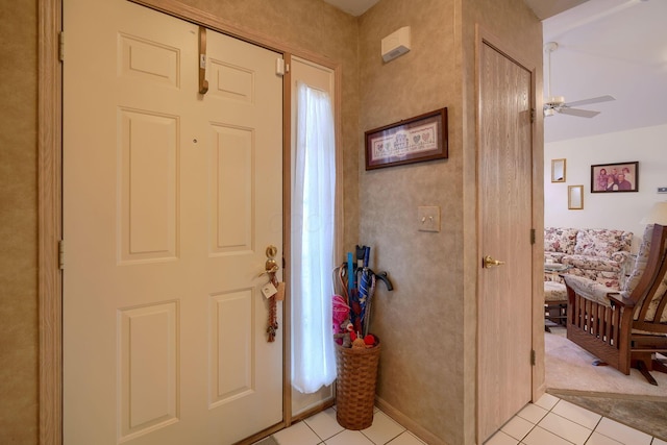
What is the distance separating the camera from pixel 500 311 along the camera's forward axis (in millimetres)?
1719

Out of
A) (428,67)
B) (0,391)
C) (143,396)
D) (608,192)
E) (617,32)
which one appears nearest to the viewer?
(0,391)

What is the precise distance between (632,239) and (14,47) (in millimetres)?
7347

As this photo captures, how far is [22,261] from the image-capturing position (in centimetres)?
108

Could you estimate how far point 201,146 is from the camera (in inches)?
56.4

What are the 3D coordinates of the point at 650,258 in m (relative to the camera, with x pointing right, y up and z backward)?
(2.25, -0.26, -2.14)

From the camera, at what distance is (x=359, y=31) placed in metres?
2.03

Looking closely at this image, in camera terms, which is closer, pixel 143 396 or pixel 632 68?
pixel 143 396

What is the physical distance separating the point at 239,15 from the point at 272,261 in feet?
4.19

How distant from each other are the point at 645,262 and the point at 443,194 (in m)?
1.87

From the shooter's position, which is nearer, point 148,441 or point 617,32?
point 148,441

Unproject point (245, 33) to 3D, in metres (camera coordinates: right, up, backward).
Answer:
(-0.45, 0.96, -1.54)

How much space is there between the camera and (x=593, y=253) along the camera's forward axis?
5137 mm

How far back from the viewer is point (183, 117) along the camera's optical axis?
1.38 metres

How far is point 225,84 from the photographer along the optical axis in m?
1.50

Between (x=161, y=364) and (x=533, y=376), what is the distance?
7.16ft

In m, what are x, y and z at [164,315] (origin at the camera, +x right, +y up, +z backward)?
(-0.76, -0.42, -1.36)

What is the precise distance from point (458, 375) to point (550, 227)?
19.6ft

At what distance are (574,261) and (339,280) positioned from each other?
5.11m

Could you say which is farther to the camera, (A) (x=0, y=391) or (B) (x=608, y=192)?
(B) (x=608, y=192)

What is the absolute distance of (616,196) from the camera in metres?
5.29

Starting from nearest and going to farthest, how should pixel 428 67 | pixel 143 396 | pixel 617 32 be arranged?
pixel 143 396 < pixel 428 67 < pixel 617 32

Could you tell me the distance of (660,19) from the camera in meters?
2.31
